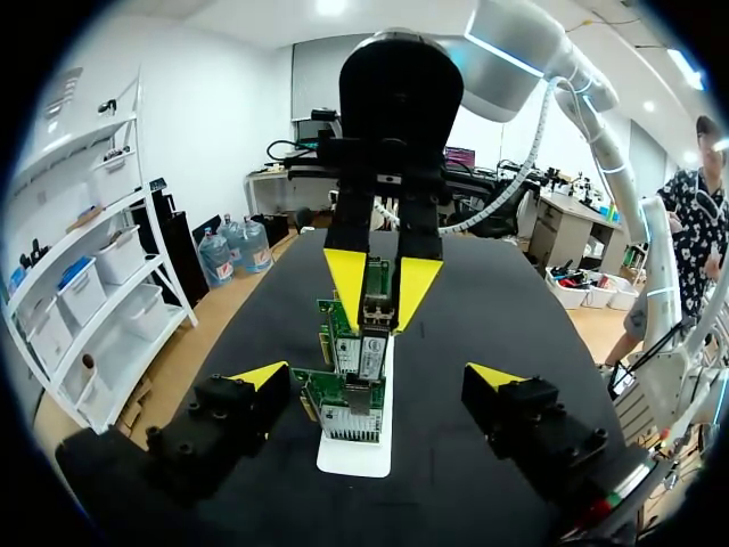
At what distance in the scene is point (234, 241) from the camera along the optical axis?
178.2cm

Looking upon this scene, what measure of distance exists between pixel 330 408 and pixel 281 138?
11.658 feet

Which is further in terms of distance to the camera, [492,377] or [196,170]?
[196,170]

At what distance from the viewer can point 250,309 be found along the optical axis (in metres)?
0.420

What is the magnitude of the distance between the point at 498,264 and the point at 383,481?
549 mm

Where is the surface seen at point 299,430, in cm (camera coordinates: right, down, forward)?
(-9.2, 18.2, 23.7)

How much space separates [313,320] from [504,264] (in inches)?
19.23

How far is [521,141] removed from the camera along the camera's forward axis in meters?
2.214

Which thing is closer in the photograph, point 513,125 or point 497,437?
point 497,437

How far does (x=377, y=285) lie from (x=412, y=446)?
198 mm

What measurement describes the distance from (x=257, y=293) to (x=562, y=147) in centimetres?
353.6

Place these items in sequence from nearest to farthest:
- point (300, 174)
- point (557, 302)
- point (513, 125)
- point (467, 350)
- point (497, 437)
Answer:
point (497, 437) < point (300, 174) < point (467, 350) < point (557, 302) < point (513, 125)

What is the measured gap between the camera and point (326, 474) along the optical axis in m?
0.192

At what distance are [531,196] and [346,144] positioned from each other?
8.826ft

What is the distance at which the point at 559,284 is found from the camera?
57.70 inches

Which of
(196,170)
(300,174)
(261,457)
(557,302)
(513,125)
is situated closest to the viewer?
(300,174)

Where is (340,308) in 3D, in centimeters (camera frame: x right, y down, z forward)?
(-3.2, 2.7, 21.5)

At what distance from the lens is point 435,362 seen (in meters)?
0.329

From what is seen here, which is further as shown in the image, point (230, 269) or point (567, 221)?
point (230, 269)

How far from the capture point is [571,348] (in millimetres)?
322

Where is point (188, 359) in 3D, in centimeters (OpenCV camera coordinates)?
(-114.8, 49.6, 107.7)

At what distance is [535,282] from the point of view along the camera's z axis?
50.3cm

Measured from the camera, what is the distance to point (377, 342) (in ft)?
0.399
